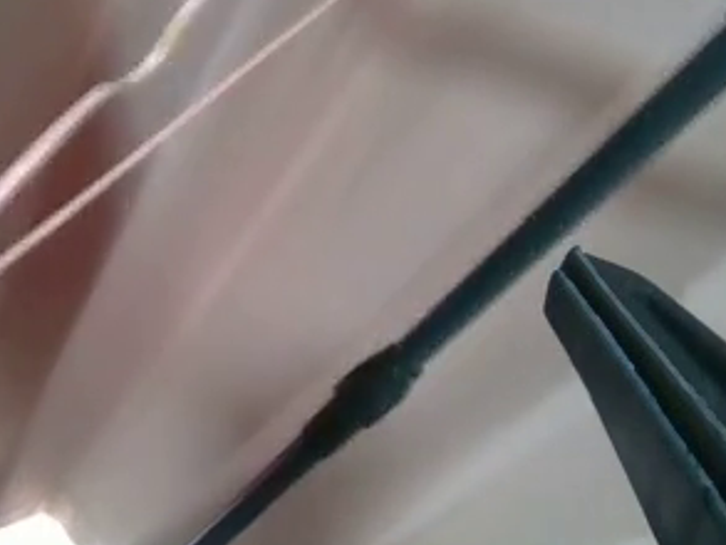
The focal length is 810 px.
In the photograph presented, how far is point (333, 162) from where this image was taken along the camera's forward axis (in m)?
0.66

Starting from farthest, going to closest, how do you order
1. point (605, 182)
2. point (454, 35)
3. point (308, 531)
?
point (308, 531), point (454, 35), point (605, 182)

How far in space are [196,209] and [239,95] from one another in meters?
0.12

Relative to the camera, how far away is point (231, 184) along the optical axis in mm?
680

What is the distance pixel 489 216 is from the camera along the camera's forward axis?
680mm

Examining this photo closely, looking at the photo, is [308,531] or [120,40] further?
[308,531]

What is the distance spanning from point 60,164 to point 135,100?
0.346ft

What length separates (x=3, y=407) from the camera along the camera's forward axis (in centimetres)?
93.4

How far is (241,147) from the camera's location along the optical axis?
657mm

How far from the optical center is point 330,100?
624 millimetres

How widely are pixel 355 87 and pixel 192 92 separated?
129 mm

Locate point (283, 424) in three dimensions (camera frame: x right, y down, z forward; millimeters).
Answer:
(-86, 163, 863)

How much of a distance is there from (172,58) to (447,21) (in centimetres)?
20.5

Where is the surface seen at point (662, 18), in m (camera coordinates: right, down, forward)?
(0.184, -0.159, 0.564)

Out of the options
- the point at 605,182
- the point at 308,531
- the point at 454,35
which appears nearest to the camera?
the point at 605,182

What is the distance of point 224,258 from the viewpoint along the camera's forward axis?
73.3 cm

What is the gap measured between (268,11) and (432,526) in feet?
1.88

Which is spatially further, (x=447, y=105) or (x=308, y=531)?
(x=308, y=531)

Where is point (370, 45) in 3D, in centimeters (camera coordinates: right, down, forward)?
(0.3, -16.0, 59.2)

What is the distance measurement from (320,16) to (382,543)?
59.8 centimetres

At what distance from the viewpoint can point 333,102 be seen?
624 mm

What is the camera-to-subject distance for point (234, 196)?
27.13 inches

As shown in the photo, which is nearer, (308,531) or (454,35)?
(454,35)
